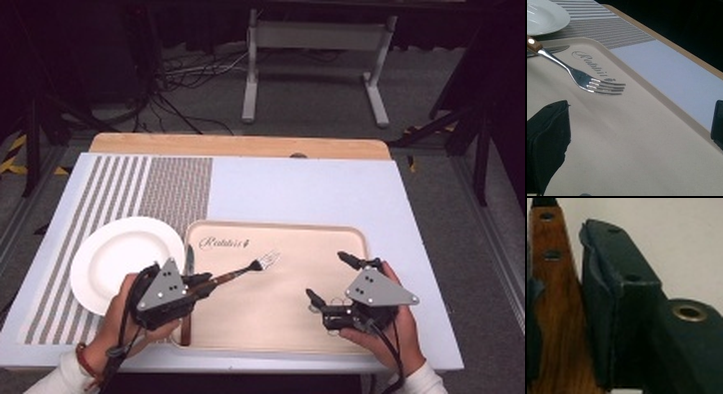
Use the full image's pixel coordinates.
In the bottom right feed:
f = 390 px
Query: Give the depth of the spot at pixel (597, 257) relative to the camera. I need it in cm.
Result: Roughly 9.6 cm.
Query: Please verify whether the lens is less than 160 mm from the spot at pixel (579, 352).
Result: Yes.
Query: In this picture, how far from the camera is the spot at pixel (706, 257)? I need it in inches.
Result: Roughly 8.5 in.
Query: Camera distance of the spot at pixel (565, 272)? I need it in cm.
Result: Roughly 10.8 cm.
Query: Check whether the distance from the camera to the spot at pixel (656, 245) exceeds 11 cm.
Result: Yes.
